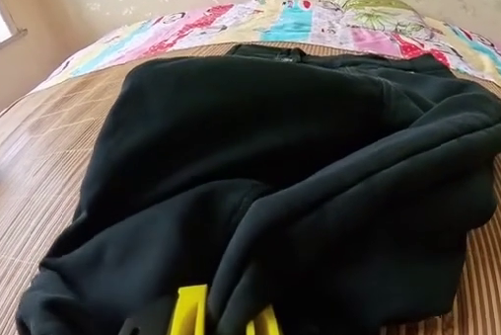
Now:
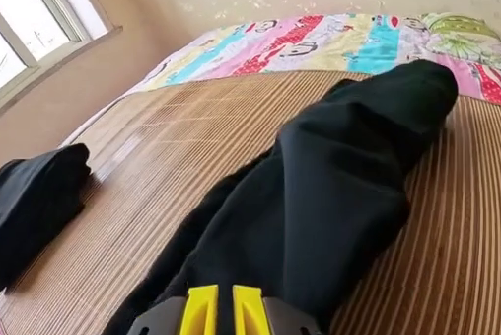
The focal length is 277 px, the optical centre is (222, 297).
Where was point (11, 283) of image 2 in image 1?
out of view
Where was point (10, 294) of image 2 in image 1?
out of view
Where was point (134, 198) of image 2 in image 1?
[22, 191]
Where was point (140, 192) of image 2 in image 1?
[28, 183]
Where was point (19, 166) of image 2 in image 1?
out of view
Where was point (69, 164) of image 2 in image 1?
out of view
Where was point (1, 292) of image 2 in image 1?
out of view
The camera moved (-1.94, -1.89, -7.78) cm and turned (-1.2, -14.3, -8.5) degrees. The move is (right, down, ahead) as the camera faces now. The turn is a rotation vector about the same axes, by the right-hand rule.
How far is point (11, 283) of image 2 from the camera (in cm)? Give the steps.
In image 1: out of view, so can't triangulate
Depth: about 46.0 cm
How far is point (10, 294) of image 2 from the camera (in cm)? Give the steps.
In image 1: out of view, so can't triangulate
Depth: about 44.8 cm
